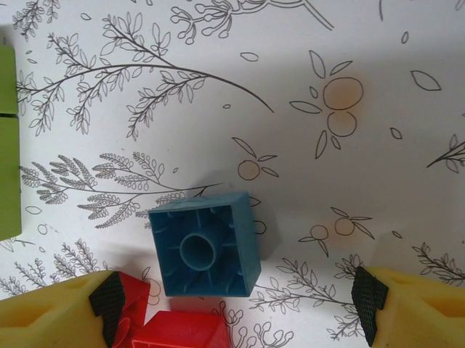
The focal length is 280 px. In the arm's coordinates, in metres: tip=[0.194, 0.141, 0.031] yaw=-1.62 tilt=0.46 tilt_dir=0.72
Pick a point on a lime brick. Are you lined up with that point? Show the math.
Lime brick: pixel (8, 175)
Where the gripper would land: (240, 279)
Offset right in the picture ~ -0.127 m
Offset up in the picture ~ 0.032 m
Picture right, in the arm's axes = (cos(yaw), sin(yaw)) = (cos(-1.62), sin(-1.62)) = (-0.049, -0.999)
Picture up, in the arm's axes = (-sin(yaw), cos(yaw)) = (0.999, -0.049)
Move = offset right * picture right + offset up * picture up = -0.127 * (-0.049, -0.999) + 0.032 * (0.999, -0.049) = (0.038, 0.125) m
New position = tip + move = (0.194, 0.141) + (0.038, 0.125) = (0.232, 0.266) m
Distance to move = sqrt(0.038**2 + 0.125**2) = 0.131 m
Lined up (within 0.02 m)? 0.131 >= 0.02, so no
